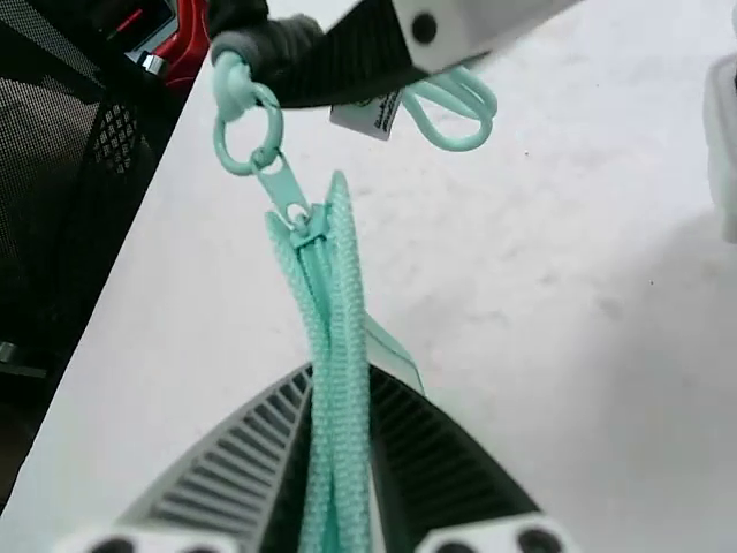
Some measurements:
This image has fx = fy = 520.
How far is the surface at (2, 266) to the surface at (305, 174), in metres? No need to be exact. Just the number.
0.57

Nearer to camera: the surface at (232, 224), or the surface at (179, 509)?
surface at (179, 509)

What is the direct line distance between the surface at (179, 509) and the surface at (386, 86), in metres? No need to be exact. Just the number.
0.10

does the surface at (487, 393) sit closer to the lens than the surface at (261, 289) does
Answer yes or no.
yes

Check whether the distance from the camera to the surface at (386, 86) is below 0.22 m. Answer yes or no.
yes

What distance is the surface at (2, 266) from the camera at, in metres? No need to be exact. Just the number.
0.74

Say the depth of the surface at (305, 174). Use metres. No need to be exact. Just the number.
0.43

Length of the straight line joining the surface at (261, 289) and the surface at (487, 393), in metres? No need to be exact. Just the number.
0.20

